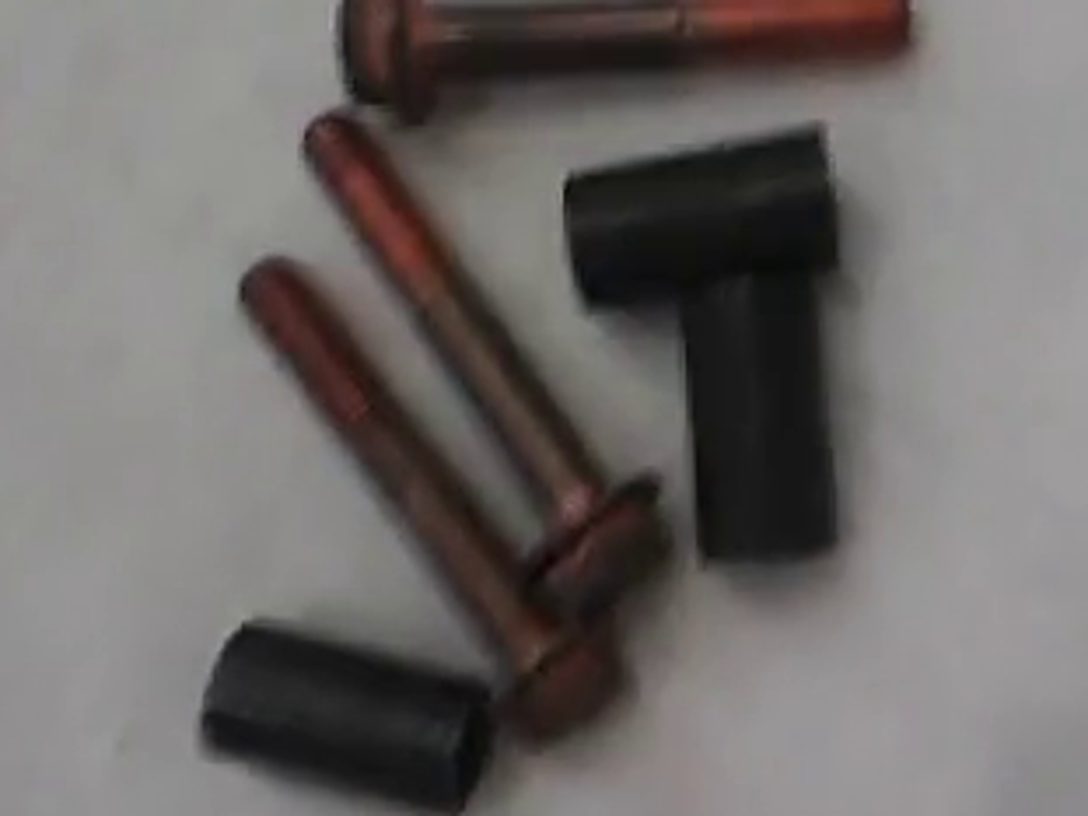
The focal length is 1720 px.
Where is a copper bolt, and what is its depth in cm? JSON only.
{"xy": [568, 677], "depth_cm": 21.5}
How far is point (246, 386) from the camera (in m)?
0.234
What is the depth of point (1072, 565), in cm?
22.2
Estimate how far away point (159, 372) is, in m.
0.235
